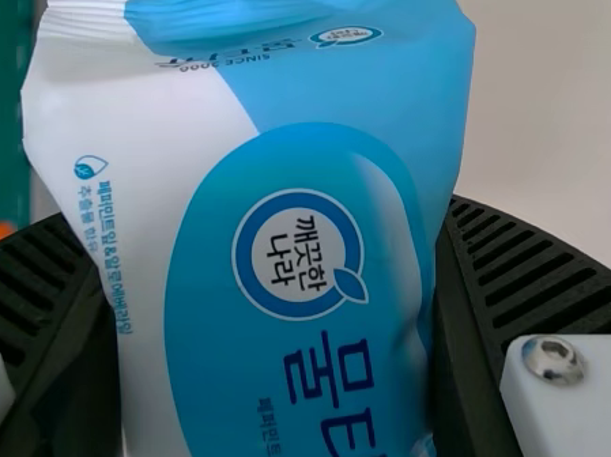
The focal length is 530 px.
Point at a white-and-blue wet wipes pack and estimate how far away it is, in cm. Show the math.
Location: (245, 144)
Edges: (61, 208), (445, 208)
Apparent size = 445 - 61 = 384 px
Actual size ≈ 6.4 cm
Distance from the camera = focal length × actual size / apparent size = 530 × 6.4 / 384 = 8.8 cm
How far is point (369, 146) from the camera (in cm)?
8.6
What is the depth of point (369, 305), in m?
0.09
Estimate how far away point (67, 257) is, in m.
0.09
